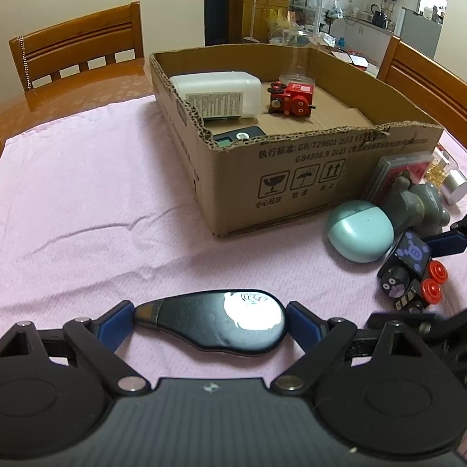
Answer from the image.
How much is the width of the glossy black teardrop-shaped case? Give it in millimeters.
33 mm
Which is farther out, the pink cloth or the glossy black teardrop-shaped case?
the pink cloth
